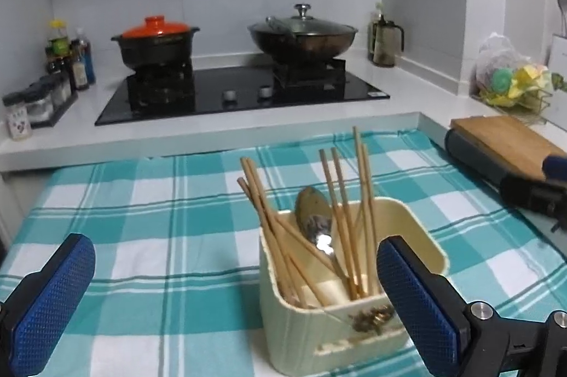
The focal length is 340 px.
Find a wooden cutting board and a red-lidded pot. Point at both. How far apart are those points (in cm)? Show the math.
Wooden cutting board: at (499, 136), depth ≈ 54.1 cm
Red-lidded pot: at (161, 42), depth ≈ 83.2 cm
Gap in the image plane ≈ 77.5 cm
Depth gap = 83.2 - 54.1 = 29.1 cm
Distance = sqrt(gap in the image plane^2 + depth gap^2) = sqrt(77.5^2 + 29.1^2) = 82.8 cm
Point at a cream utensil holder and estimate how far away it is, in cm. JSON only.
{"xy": [317, 340], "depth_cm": 24.1}
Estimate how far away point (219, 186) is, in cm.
60.1
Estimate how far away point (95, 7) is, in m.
1.069
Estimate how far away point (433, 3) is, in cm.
87.3
